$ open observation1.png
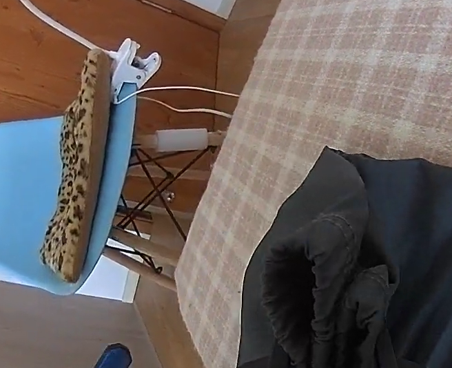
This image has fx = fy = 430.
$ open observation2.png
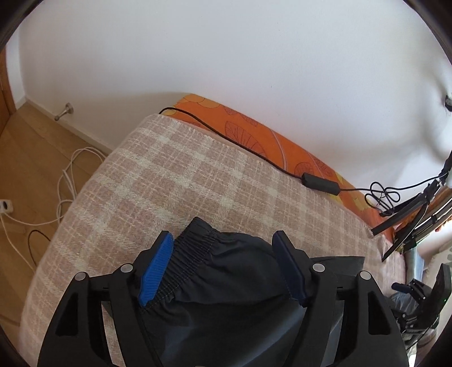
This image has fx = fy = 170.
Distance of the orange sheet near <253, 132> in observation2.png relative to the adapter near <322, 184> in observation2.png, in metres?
about 0.131 metres
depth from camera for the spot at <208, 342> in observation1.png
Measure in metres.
about 0.341 metres
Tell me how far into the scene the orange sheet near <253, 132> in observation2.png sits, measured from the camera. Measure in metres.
about 0.263 metres
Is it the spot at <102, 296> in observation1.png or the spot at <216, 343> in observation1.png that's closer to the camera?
the spot at <216, 343> in observation1.png
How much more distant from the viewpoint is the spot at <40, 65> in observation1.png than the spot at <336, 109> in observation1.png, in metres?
about 0.872 metres
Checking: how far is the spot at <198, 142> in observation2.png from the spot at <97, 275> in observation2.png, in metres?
about 0.177 metres
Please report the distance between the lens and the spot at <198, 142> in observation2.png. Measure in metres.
about 0.203 metres
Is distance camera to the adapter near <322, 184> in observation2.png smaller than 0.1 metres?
no
